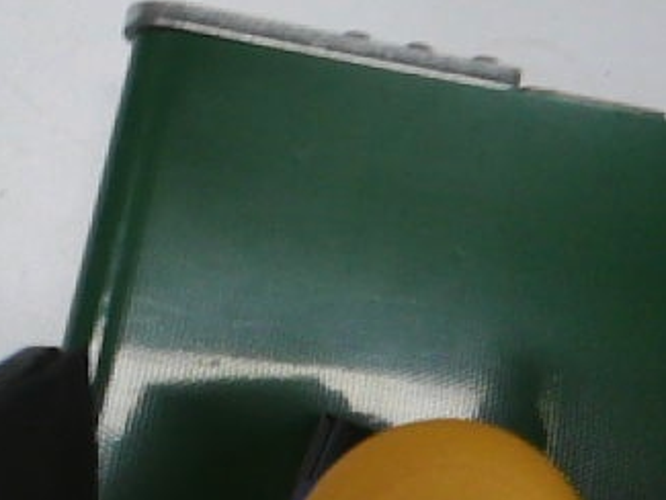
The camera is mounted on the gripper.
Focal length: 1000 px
- Can you tell how far the surface at (363, 261) is from the camera? A rough figure will do.
- Approx. 20 cm.
- Tell me the distance from the viewpoint to the surface at (201, 480). A rough figure will do.
- Approx. 19 cm.
- distance camera the surface at (23, 216)
A rough figure will do.
- Approx. 26 cm.
- Camera-to-surface at (642, 484) range? A rough figure will do.
- Approx. 19 cm.
- Compare the surface at (369, 5) with the surface at (271, 478): which one is closer to the camera?
- The surface at (271, 478).
- For this image, determine the depth of the surface at (619, 185). A rough figure will do.
- Approx. 20 cm.
